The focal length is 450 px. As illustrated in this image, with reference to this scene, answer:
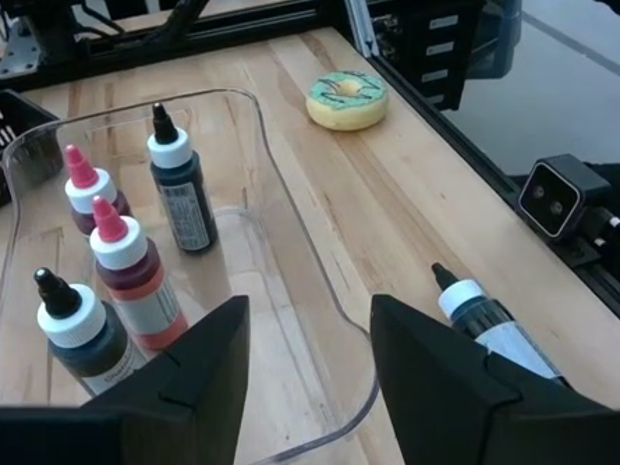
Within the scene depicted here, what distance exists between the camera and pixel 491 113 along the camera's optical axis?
1891mm

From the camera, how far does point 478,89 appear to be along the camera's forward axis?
2.023 meters

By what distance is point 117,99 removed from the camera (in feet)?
1.707

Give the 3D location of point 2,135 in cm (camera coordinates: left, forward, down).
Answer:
(32.4, 44.6, -10.2)

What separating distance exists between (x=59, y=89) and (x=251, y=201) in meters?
0.339

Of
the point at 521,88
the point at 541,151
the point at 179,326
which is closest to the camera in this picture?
the point at 179,326

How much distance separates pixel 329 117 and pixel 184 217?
0.192 m

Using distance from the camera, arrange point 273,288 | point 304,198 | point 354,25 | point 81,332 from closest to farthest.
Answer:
1. point 81,332
2. point 273,288
3. point 304,198
4. point 354,25

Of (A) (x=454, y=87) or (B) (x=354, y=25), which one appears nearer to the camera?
(B) (x=354, y=25)

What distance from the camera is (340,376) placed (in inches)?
11.01

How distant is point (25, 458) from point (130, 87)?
1.899ft

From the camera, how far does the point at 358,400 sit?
0.269 metres

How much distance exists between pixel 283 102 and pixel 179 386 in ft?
1.543

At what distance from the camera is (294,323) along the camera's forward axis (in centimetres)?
30.6

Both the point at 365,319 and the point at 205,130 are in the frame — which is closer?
the point at 365,319

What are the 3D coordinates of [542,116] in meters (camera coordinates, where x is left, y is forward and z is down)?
(-0.923, 1.872, -0.465)

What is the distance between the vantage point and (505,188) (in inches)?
15.44

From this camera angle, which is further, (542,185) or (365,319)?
(542,185)

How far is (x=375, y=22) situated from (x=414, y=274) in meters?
0.464

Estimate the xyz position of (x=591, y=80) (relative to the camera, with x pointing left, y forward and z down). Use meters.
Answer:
(-1.219, 2.054, -0.665)

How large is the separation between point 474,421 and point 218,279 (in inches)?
11.20

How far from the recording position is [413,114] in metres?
0.474

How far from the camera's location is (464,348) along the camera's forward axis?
0.256ft
